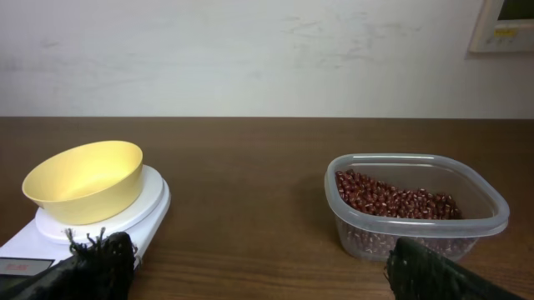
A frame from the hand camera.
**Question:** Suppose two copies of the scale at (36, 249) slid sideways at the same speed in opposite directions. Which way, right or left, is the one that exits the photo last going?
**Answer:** right

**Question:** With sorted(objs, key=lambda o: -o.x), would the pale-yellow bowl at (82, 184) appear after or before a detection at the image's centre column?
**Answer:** after

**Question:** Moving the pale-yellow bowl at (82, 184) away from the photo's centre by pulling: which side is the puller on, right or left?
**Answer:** left

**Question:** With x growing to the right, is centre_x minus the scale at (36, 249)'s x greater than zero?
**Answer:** yes

